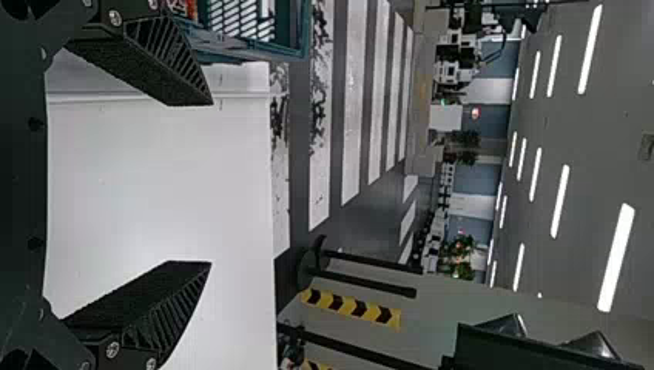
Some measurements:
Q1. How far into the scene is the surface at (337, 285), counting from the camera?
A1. ~2.8 m.

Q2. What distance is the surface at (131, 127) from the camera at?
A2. ~0.4 m.

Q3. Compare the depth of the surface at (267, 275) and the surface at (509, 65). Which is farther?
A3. The surface at (509, 65).

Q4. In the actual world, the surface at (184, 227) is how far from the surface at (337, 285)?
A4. ~2.4 m.

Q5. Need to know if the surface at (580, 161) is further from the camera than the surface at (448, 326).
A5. Yep.

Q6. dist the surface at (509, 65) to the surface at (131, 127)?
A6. ~13.2 m.

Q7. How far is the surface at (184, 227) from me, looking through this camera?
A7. ~0.5 m.

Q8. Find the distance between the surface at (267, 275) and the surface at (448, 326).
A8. ~2.1 m.

